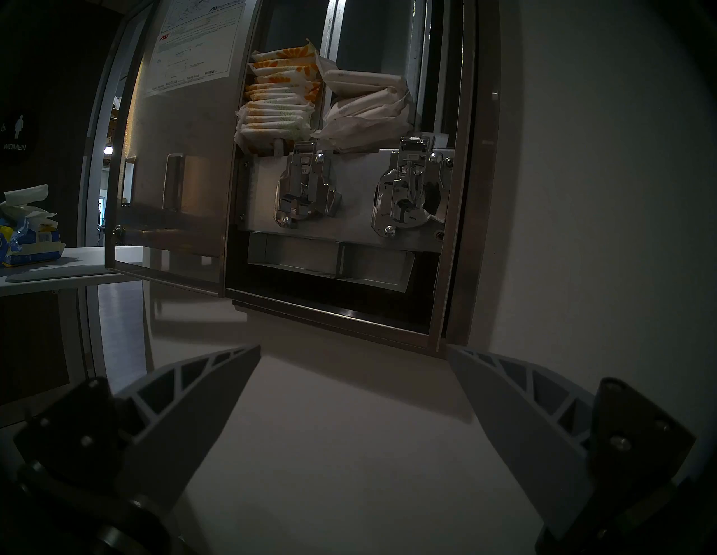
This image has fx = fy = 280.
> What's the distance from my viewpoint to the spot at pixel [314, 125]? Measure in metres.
I'd estimate 0.309 m.
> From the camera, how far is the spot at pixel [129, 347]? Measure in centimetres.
Approximately 183.3 cm.
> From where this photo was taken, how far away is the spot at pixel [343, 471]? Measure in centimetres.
Estimated at 37.2 cm.
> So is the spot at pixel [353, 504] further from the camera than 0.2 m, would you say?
Yes.
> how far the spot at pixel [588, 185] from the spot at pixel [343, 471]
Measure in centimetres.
47.3 cm or so.
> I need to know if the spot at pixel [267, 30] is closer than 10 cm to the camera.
No.
